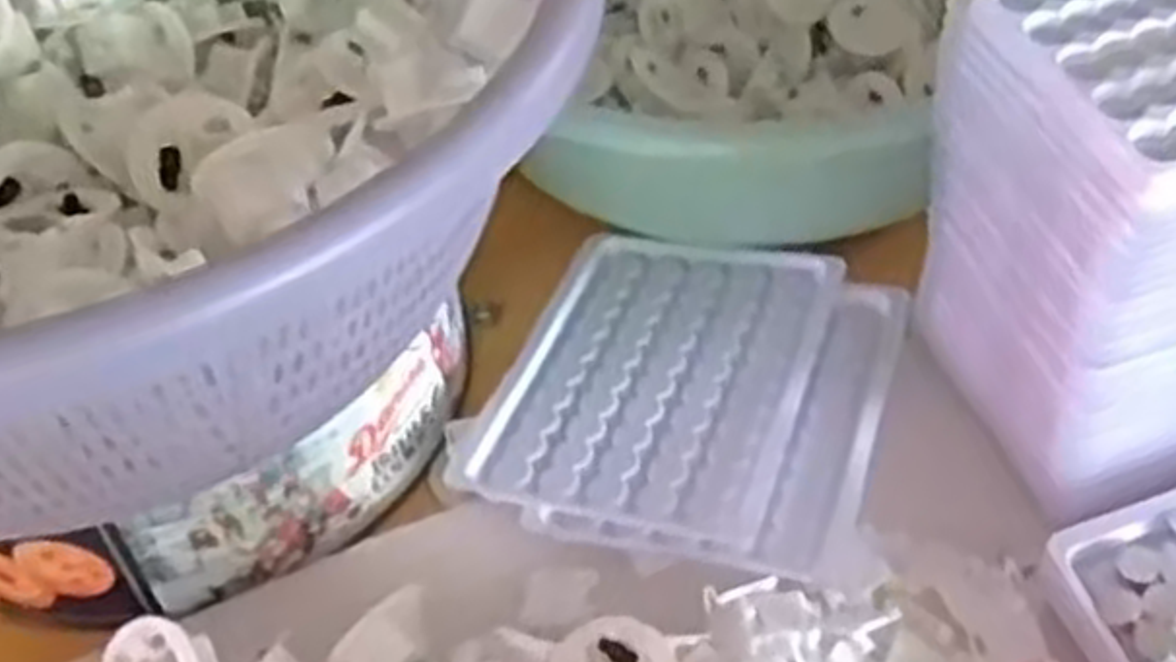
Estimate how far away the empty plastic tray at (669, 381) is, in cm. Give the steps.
Edges: (691, 248), (598, 535)
Actual size ≈ 9.9 cm
Apparent size = √((691 - 598)² + (535 - 248)²) = 302 px
Focal length ≈ 1380 px
Distance = focal length · actual size / apparent size = 1380 · 9.9 / 302 = 45.2 cm
